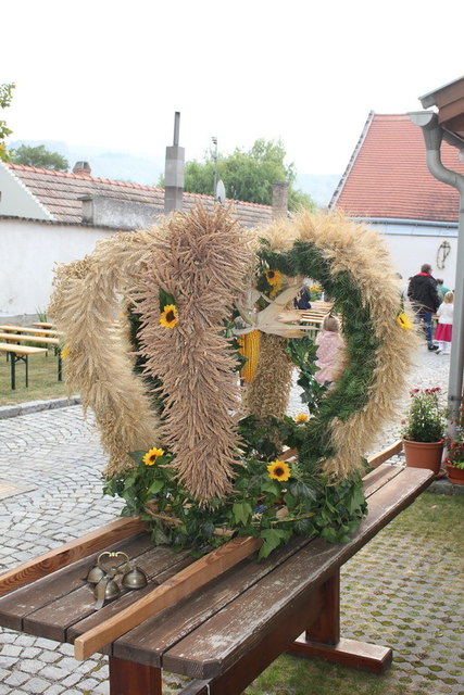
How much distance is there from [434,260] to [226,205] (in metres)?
22.0

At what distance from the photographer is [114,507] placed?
5.97 metres

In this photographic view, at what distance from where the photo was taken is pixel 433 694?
3502 mm

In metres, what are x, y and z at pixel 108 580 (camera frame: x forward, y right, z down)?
(2.53, -0.40, 0.75)

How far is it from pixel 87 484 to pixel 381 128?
2385 cm

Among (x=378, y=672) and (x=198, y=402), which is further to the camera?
(x=378, y=672)

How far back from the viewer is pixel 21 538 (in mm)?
5238

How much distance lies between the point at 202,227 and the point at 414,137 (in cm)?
2587

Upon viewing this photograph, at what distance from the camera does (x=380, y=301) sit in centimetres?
300

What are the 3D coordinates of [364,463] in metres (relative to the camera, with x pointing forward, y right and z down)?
(3.43, 0.57, 0.50)

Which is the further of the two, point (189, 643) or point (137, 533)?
point (137, 533)

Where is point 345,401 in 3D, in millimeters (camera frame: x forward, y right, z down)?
(3076, 440, 209)

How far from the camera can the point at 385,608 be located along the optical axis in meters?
4.40

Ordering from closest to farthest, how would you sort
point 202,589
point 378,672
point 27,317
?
point 202,589, point 378,672, point 27,317

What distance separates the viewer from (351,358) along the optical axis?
10.2ft

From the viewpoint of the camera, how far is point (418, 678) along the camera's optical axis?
3.68m

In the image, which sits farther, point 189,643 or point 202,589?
point 202,589

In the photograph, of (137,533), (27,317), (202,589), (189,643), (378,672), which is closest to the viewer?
(189,643)

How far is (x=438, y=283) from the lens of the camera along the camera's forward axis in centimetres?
1888

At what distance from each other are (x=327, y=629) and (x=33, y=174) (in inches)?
719

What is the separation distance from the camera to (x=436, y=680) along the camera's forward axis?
364cm

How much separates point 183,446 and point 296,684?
1450mm

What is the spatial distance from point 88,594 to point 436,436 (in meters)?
4.63
